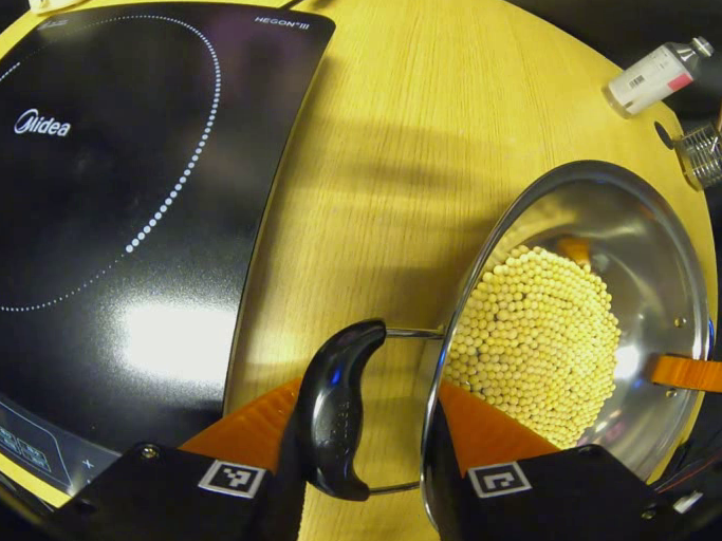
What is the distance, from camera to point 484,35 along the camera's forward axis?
25.0 cm

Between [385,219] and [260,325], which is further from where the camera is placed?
[385,219]

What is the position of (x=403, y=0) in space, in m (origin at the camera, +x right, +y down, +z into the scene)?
(0.041, -0.308, 0.234)

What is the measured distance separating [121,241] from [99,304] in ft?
0.10

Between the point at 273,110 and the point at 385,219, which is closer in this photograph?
the point at 273,110

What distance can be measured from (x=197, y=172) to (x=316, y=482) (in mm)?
137

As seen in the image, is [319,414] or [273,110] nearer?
[319,414]

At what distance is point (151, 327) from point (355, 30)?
0.907 ft

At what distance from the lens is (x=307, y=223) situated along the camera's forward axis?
0.566 feet

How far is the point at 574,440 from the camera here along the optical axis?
6.79 inches

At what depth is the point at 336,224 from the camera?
17.6 centimetres

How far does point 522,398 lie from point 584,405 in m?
0.06

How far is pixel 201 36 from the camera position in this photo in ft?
0.42

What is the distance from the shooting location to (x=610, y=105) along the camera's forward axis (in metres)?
0.28

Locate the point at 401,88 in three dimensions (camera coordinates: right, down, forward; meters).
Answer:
(0.028, -0.146, 0.206)

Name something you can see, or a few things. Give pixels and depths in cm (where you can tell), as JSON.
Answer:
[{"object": "steel pot", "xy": [649, 236], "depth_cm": 17.7}, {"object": "white bottle", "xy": [654, 75]}, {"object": "small wire basket", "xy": [705, 154]}]

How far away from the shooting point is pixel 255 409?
0.365 ft

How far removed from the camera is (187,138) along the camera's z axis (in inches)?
4.66
